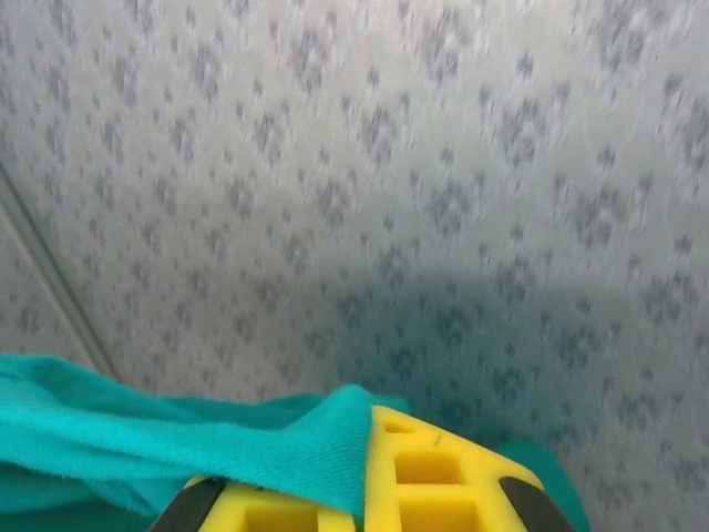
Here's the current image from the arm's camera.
Q: The point at (583,500): more than 20 cm from the lens or not? True or false?
A: True.
Q: As seen in the photo, which lies farther from the camera: the point at (637,456) or the point at (254,279)?
A: point at (254,279)
Q: Is the point at (339,169) in excess of 70 cm from the lens? True or false?
A: False.
Q: What's the distance from my viewpoint to the point at (309,448)? In cm, please. Digits only.
A: 7.3
